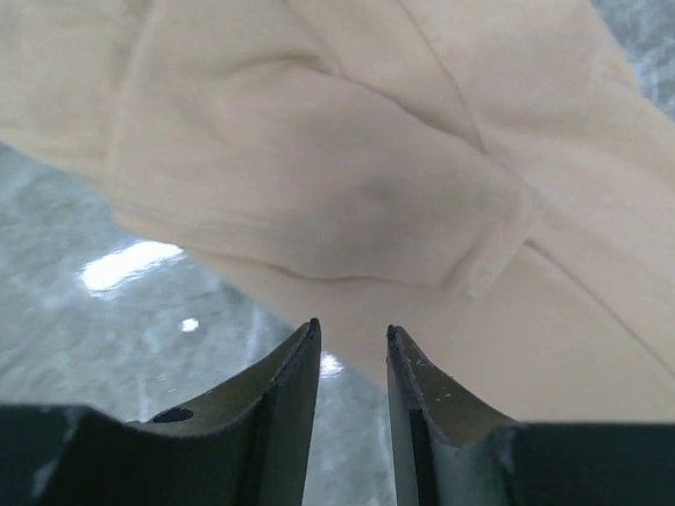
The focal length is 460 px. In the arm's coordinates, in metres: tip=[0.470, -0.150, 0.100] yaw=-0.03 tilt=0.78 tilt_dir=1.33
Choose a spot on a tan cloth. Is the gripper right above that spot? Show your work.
Tan cloth: pixel (454, 169)
Where the gripper would land: (327, 294)
Gap right in the picture ≈ 0.064 m
Gap up in the picture ≈ 0.064 m
Picture right, in the arm's axes = (cos(yaw), sin(yaw)) = (cos(-0.03), sin(-0.03)) = (1.000, -0.030)
Picture up, in the arm's axes = (-sin(yaw), cos(yaw)) = (0.030, 1.000)
Move = gap right × picture right + gap up × picture up = 0.064 × (1.000, -0.030) + 0.064 × (0.030, 1.000) = (0.066, 0.062) m
New position = tip + move = (0.470, -0.150) + (0.066, 0.062) = (0.536, -0.088) m
Distance to move = √(0.066² + 0.062²) = 0.091 m
Lined up (within 0.02 m)? 0.091 ≥ 0.02, so no
